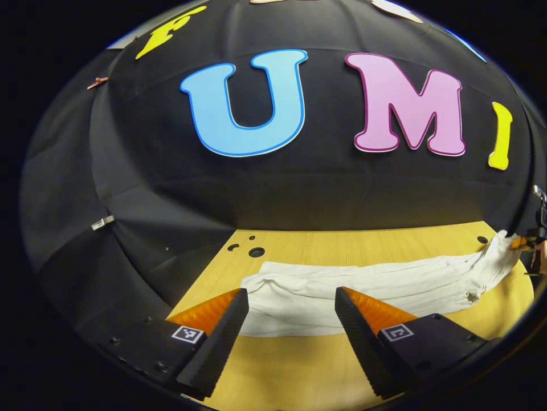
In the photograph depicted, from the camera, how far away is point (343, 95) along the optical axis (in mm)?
324

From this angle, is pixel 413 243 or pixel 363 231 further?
pixel 363 231

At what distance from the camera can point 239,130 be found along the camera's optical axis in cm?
41.9

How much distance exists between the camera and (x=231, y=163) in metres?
0.490

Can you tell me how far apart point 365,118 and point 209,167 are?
44.7cm

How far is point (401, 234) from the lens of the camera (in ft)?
1.691

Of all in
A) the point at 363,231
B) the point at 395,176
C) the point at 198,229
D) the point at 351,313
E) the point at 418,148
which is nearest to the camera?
the point at 351,313

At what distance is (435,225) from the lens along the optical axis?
477mm

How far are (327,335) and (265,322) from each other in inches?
5.37

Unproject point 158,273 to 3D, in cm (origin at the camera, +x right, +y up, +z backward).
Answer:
(-50.6, -32.5, -62.5)

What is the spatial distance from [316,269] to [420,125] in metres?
0.516

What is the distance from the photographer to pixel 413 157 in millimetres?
363

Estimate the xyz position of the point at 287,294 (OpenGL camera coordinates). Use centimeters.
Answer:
(2.9, -23.9, -38.3)

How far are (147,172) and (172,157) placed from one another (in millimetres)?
164

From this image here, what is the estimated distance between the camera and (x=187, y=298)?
1.312 feet

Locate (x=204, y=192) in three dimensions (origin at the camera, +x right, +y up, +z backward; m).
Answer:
(-0.233, 0.050, -0.585)

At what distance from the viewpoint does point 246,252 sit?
58.7 cm

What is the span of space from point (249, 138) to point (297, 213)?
300mm

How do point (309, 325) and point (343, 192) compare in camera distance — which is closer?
point (309, 325)

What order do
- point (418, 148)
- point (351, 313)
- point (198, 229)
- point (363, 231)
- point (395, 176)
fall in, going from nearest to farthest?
1. point (351, 313)
2. point (418, 148)
3. point (395, 176)
4. point (363, 231)
5. point (198, 229)

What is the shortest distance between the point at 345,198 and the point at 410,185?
0.208 meters

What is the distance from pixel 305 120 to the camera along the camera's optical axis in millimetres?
381

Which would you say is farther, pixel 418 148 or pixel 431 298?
pixel 418 148
